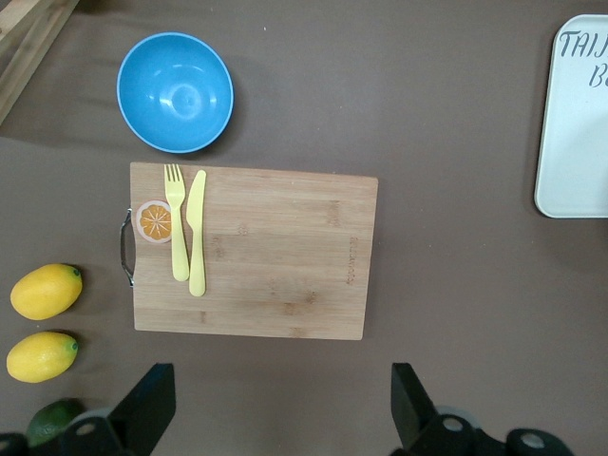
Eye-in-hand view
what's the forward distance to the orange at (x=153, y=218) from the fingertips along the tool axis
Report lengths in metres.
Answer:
Around 0.330 metres
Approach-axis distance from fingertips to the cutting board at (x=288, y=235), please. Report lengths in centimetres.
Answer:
Around 34.4 centimetres
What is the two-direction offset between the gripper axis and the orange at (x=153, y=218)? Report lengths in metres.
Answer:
Left 0.195 metres, up 0.052 metres
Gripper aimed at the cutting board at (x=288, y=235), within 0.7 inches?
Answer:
No
